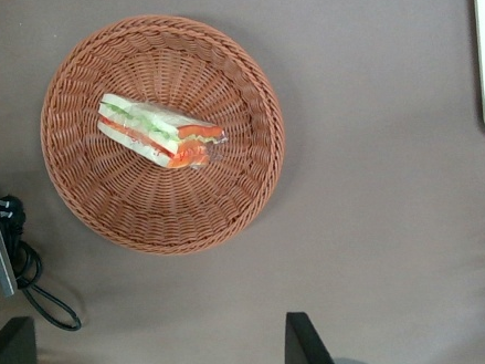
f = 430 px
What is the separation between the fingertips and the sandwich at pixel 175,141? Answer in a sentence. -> The sandwich at pixel 175,141 is located 289 mm from the end effector's fingertips.
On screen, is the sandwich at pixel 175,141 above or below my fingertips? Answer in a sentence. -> In the camera image, the sandwich at pixel 175,141 is above the fingertips.
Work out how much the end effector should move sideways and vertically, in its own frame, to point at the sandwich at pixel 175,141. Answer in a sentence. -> The alignment correction needed for the sandwich at pixel 175,141 in the end effector's frame is 33 mm to the left and 40 mm up.
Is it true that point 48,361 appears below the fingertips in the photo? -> Yes.
